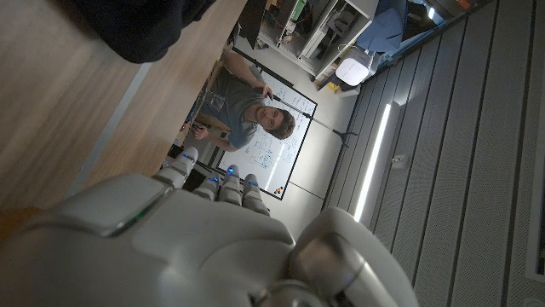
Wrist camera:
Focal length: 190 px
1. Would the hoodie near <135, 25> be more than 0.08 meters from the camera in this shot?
yep
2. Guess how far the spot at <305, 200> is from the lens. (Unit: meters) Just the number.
2.37
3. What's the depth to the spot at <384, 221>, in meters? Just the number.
1.58
